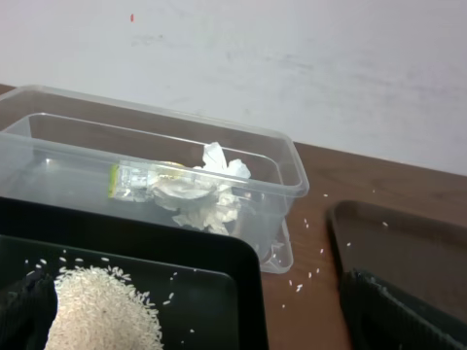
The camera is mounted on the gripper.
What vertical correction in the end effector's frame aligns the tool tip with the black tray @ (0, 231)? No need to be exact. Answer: Down: 11 cm
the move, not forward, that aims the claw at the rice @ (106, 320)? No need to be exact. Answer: Left: 7 cm, then down: 14 cm
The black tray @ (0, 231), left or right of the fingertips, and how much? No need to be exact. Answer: Left: 19 cm
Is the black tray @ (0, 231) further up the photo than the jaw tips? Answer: Yes
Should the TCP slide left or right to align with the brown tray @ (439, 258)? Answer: Right
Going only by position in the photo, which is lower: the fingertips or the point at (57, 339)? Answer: The point at (57, 339)
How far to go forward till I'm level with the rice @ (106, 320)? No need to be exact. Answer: 10 cm
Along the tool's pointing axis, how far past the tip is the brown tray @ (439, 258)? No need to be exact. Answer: 23 cm
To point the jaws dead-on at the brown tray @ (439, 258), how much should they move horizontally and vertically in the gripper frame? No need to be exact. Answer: Right: 30 cm, then down: 19 cm
